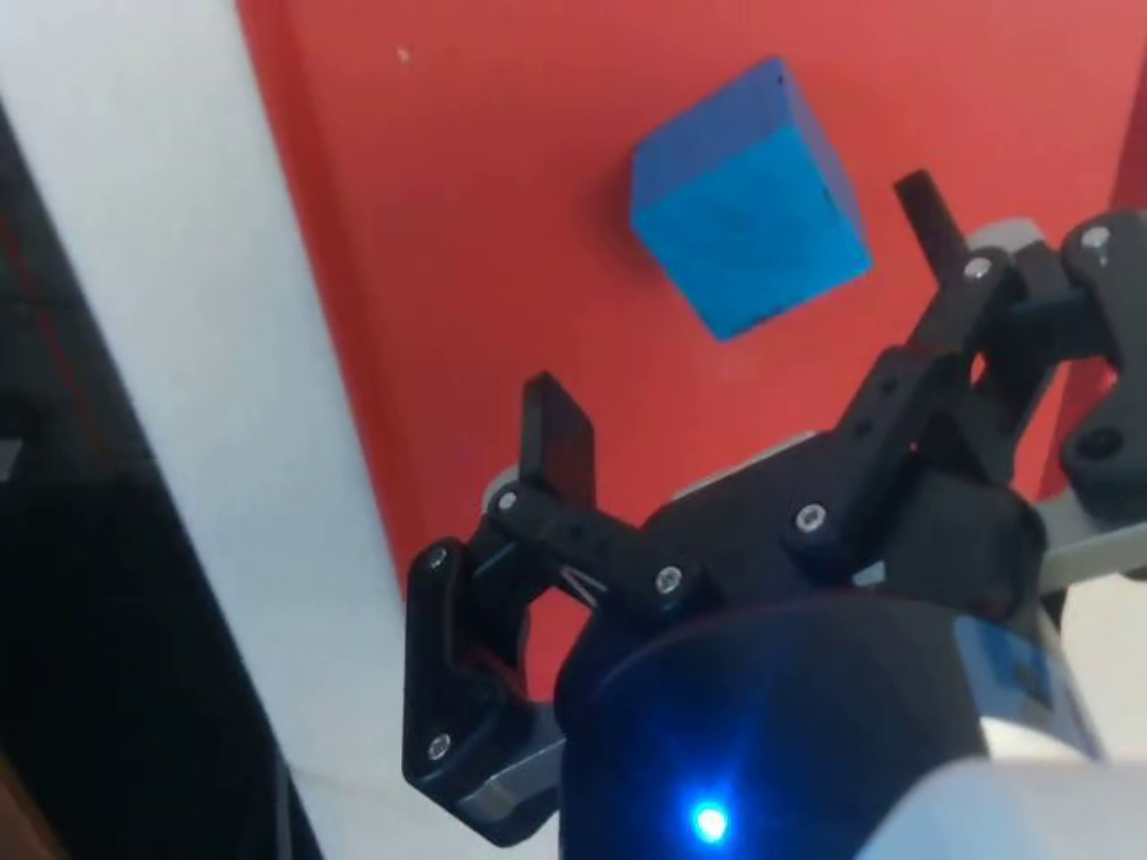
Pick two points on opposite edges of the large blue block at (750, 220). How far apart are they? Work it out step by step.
Real size ≈ 6.4 cm
Edge pixels: (690, 111), (797, 304)
Size in the image = √((797 - 690)² + (304 - 111)²) = 221 px
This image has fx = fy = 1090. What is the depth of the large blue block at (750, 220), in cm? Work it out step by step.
Distance = focal length · real size / size in the image = 1090 · 6.4 / 221 = 31.6 cm
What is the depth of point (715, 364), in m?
0.382
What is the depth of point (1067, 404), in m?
0.381
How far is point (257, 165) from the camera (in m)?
0.347
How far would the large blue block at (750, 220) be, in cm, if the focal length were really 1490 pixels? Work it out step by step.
Distance = focal length · real size / size in the image = 1490 · 6.4 / 221 = 43.1 cm
